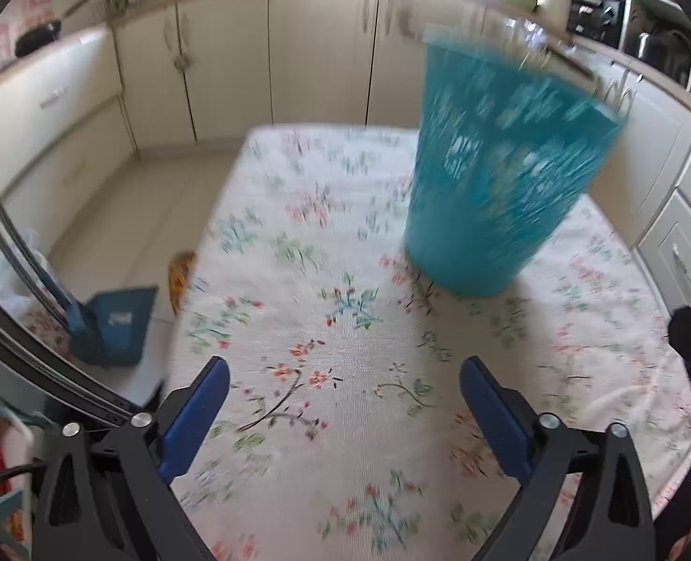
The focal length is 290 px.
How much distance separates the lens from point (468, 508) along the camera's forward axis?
10.7 cm

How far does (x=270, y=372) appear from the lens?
0.501 ft

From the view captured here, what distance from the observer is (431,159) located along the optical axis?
0.477ft

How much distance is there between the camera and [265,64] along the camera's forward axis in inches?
31.54

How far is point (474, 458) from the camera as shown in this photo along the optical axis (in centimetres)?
12.6

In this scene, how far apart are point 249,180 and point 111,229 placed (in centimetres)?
96.2

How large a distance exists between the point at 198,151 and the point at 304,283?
125.9 cm

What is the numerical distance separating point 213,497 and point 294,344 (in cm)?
10.1

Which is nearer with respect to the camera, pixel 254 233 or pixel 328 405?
pixel 328 405

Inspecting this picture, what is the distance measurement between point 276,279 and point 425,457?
0.477 ft

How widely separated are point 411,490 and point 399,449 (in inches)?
0.98

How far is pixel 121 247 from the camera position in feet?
2.50

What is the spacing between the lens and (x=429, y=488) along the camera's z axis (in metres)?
0.12

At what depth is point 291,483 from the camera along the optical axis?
0.378 ft

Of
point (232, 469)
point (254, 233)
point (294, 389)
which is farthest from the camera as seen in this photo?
point (254, 233)

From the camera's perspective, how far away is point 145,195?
0.93m

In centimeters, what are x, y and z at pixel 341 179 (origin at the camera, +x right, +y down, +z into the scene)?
(-0.4, -9.9, 27.1)

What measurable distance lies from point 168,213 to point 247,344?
944mm

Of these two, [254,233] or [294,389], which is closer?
[294,389]

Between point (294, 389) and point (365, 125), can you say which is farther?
point (365, 125)

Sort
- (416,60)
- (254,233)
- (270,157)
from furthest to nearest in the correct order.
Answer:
(416,60) → (270,157) → (254,233)

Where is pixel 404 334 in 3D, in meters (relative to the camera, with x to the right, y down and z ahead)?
(0.036, 0.033, 0.176)

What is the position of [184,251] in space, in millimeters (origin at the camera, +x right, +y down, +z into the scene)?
(-481, -86, 768)
